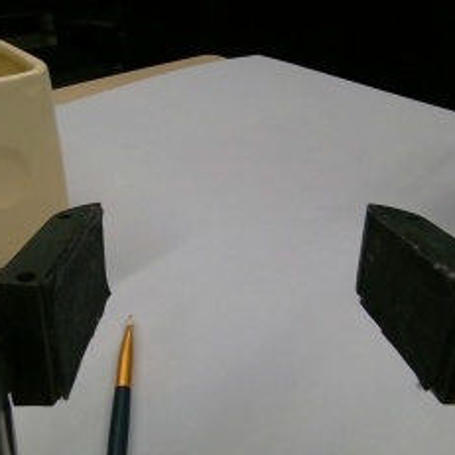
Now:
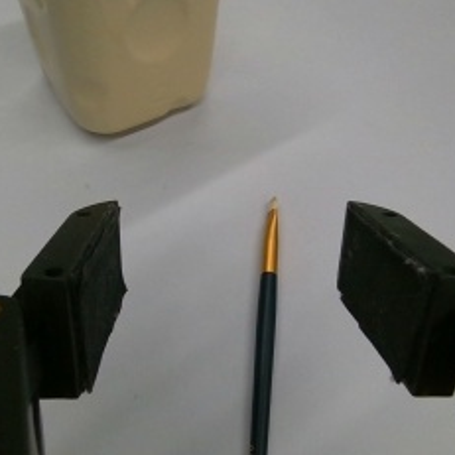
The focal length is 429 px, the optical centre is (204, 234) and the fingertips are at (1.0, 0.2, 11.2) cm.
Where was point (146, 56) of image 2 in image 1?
out of view
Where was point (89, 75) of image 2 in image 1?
out of view
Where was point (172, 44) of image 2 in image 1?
[19, 193]
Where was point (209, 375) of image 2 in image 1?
out of view
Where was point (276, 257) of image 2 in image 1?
[130, 370]
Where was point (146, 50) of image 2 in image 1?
out of view
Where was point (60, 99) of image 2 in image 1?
out of view
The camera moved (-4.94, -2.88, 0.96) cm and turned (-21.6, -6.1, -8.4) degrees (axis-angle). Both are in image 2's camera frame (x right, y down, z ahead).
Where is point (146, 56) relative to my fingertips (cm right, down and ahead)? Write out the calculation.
In image 1: out of view, so can't triangulate
Depth ≈ 19.8 cm
Right of the camera = (x - centre x) * depth / focal length = (146 - 204) * 19.8 / 429 = -2.7 cm
Down from the camera = (y - centre y) * depth / focal length = (56 - 234) * 19.8 / 429 = -8.2 cm
From the fingertips = (right, down, depth) - fingertips = (-2.7, -8.2, 19.8) - (1.0, 0.2, 11.2) = (-3.7, -8.4, 8.6) cm
If I closed now, would that point be between the fingertips? no
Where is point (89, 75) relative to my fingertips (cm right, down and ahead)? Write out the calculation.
In image 1: out of view, so can't triangulate
Depth ≈ 19.4 cm
Right of the camera = (x - centre x) * depth / focal length = (89 - 204) * 19.4 / 429 = -5.2 cm
Down from the camera = (y - centre y) * depth / focal length = (75 - 234) * 19.4 / 429 = -7.2 cm
From the fingertips = (right, down, depth) - fingertips = (-5.2, -7.2, 19.4) - (1.0, 0.2, 11.2) = (-6.2, -7.4, 8.2) cm
If I closed now, would that point be between the fingertips? no
